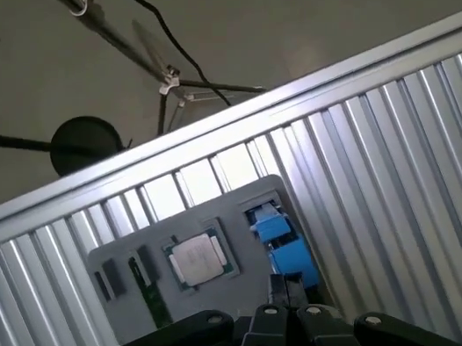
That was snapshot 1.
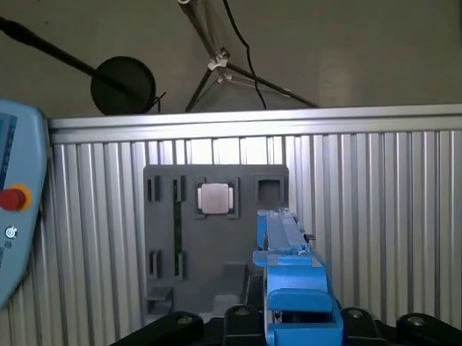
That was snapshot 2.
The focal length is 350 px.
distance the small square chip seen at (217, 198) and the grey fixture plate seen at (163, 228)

roughly 90 mm

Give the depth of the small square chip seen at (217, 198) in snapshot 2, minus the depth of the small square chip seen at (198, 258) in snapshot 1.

151 mm

